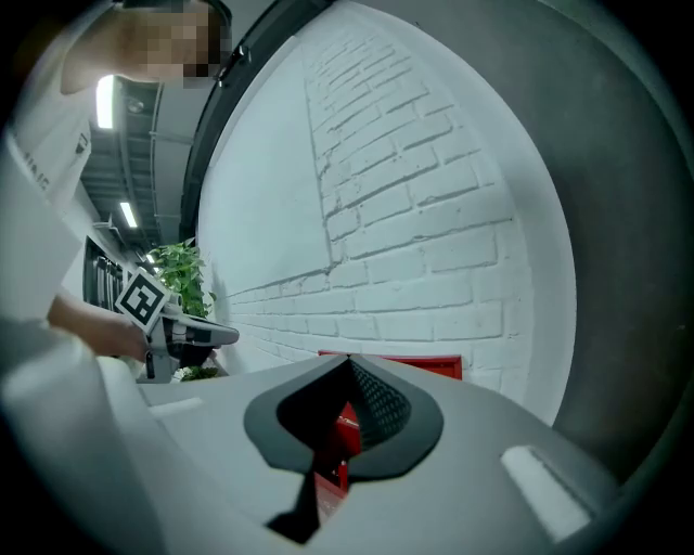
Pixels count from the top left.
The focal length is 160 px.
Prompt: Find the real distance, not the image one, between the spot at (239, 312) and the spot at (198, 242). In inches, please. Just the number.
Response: 89.2

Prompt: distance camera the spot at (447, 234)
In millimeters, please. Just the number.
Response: 250

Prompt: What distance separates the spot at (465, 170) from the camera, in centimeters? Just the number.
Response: 21.6

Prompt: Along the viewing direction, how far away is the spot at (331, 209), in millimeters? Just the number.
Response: 395

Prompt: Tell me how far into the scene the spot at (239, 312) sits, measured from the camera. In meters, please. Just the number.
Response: 0.893

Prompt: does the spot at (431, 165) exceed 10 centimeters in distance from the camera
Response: yes

